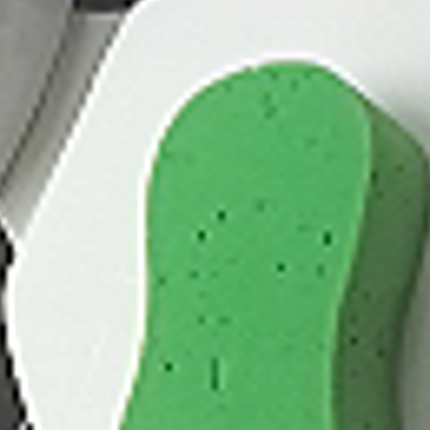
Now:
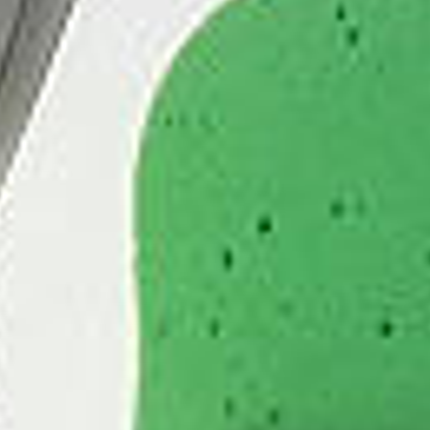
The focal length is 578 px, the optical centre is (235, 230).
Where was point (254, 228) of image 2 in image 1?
[216, 217]
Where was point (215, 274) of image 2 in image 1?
[193, 245]
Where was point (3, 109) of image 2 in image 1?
[35, 148]
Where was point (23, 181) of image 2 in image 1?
[55, 199]
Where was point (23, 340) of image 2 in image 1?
[52, 318]
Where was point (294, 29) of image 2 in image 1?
[239, 107]
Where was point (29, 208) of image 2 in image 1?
[60, 219]
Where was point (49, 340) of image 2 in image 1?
[73, 316]
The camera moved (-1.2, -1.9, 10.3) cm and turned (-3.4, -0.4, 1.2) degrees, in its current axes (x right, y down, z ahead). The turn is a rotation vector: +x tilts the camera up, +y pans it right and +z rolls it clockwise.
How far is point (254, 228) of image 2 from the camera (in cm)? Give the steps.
Match in image 1: (216, 217)
Lens distortion: small
Corrected for the turn = (216, 217) rotated by (3.4, 0.4, -1.2) degrees = (219, 183)
Shift in y = 183 - 228 = -45 px
Pixels from centre = 183 - 230 = -47 px
Depth = (focal length · move down - pixels from centre · move ahead) / shift = (578 · (-1.9) - (-47) · 10.3) / (-45) = (-1098.2 - (-484.1)) / (-45) = -614.1 / (-45) = 13.6 cm
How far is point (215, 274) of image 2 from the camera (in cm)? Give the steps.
Match in image 1: (193, 245)
Lens distortion: small
Corrected for the turn = (193, 245) rotated by (3.4, 0.4, -1.2) degrees = (197, 212)
Shift in y = 212 - 274 = -62 px
Pixels from centre = 212 - 230 = -18 px
Depth = (focal length · move down - pixels from centre · move ahead) / shift = (578 · (-1.9) - (-18) · 10.3) / (-62) = (-1098.2 - (-185.4)) / (-62) = -912.8 / (-62) = 14.7 cm
